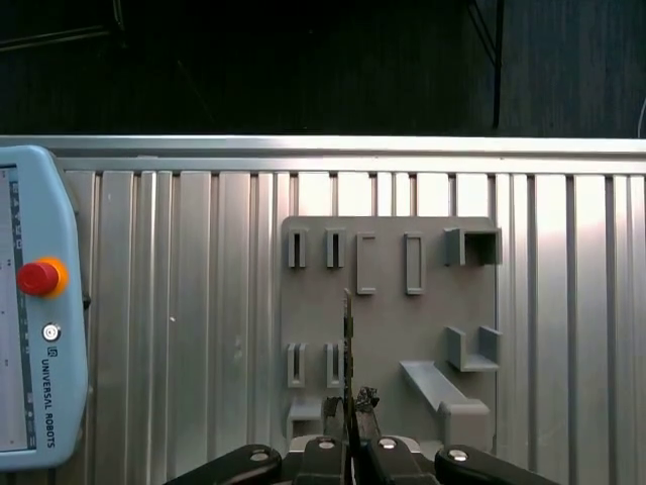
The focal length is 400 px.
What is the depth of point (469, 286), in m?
0.39
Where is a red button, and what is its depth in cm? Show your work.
Pixel: (36, 277)
Opposite edges: (38, 262), (38, 295)
Span in the image = 295 - 262 = 33 px
Actual span ≈ 2.9 cm
Distance = focal length * actual span / span in the image = 400 * 2.9 / 33 = 35.2 cm
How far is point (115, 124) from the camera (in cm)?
125.9
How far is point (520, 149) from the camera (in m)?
0.40
